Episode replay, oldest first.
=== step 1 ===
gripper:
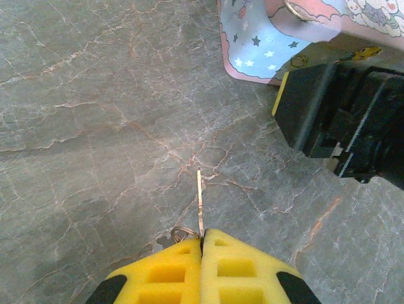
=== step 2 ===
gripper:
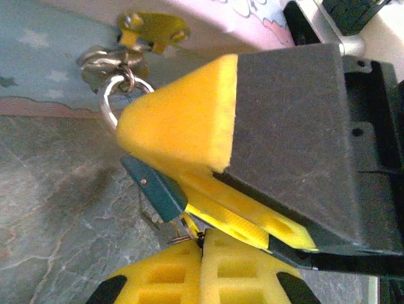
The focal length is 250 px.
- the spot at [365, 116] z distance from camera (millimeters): 78
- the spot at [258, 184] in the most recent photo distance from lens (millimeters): 53
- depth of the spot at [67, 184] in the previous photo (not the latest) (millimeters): 141
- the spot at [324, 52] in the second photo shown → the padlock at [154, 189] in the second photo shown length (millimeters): 59
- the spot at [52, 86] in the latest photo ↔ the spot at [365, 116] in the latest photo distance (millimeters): 101
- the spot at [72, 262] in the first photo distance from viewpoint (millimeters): 134
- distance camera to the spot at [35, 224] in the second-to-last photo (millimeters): 131
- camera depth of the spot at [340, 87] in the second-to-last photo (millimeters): 145
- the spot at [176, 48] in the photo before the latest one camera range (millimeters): 192
